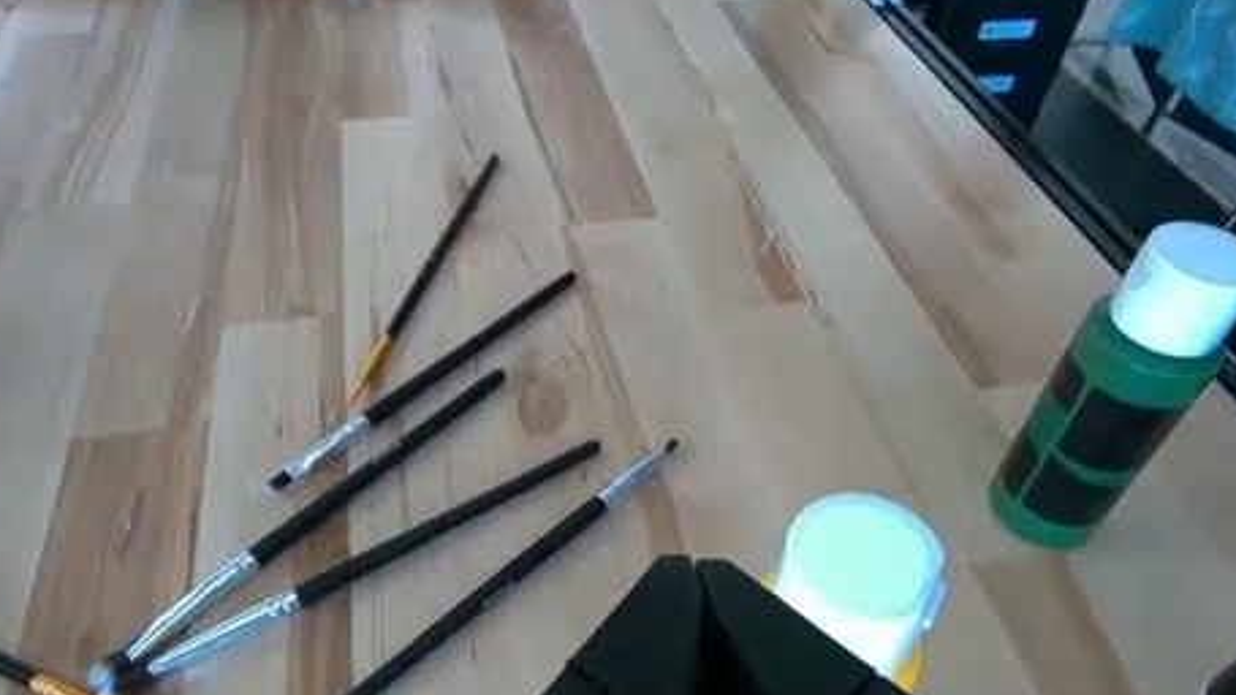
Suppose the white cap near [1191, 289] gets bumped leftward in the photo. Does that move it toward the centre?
yes

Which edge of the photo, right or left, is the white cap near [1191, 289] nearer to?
right

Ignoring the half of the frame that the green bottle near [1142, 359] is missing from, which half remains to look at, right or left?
right

